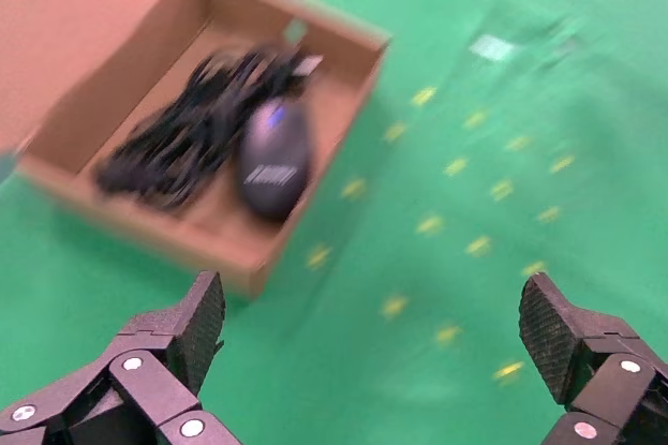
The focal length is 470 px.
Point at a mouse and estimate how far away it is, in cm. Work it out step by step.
Pixel: (272, 159)
Endpoints: (270, 216), (279, 98)
Span in pixels = √((279 - 270)² + (216 - 98)²) = 118 px
Real span ≈ 8.9 cm
Distance from the camera = focal length × real span / span in pixels = 470 × 8.9 / 118 = 35.4 cm
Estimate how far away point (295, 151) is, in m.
0.333
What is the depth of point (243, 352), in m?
0.308
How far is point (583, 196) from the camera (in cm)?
39.2
